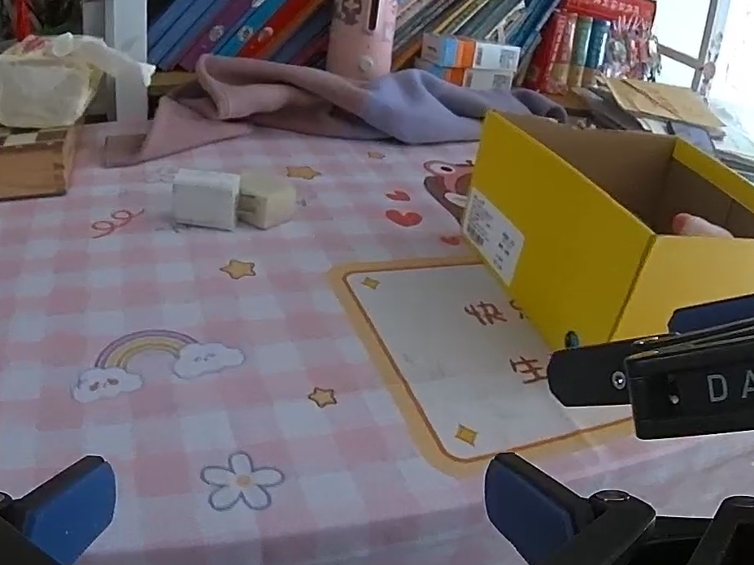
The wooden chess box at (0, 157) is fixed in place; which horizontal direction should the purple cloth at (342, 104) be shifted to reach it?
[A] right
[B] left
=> B
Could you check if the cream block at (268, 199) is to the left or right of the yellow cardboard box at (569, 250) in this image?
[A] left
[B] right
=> A
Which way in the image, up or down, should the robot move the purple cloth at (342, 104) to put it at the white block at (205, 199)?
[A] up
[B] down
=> B
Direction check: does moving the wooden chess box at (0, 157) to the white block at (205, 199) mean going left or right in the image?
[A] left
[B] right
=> B
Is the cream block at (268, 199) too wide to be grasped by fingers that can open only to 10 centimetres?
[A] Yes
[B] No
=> B
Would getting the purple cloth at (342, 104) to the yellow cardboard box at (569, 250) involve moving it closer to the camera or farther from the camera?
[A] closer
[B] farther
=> A
